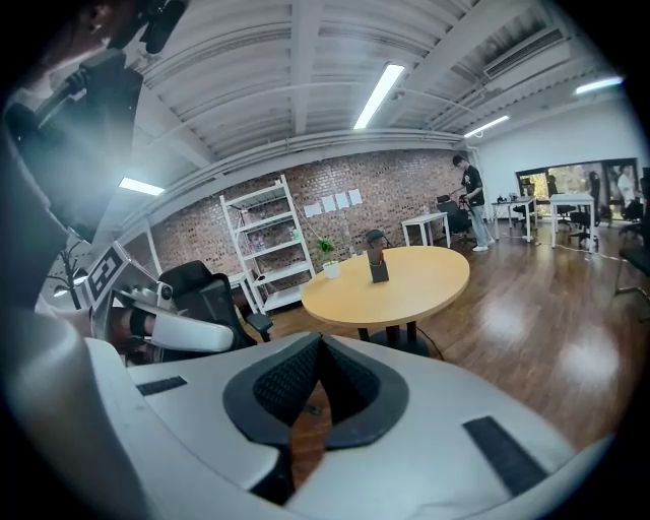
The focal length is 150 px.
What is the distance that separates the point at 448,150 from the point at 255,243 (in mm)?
5362

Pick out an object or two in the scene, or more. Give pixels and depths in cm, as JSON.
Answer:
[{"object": "green plant", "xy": [330, 267], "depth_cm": 97.1}]

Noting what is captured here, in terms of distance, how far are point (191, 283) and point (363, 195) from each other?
114.60 inches

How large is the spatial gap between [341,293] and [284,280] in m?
2.218

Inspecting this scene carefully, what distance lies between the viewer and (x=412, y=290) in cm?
55.1

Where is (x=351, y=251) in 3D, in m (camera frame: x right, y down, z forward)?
(0.561, -0.136, 2.869)

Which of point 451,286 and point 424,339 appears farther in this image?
point 424,339

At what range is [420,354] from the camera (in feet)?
2.913

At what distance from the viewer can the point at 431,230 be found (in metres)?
3.102

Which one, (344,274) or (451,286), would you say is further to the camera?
(344,274)

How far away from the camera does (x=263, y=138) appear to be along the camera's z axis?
2191 mm

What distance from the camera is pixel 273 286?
2772mm

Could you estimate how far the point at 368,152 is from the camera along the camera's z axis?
8.902ft

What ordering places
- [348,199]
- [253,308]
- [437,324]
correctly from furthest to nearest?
[348,199] → [253,308] → [437,324]

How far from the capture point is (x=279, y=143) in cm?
197.7

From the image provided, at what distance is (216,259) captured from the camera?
100.10 inches

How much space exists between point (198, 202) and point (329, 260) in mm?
2761

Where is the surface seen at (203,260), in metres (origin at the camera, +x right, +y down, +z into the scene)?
(-2.271, 0.038, 2.502)
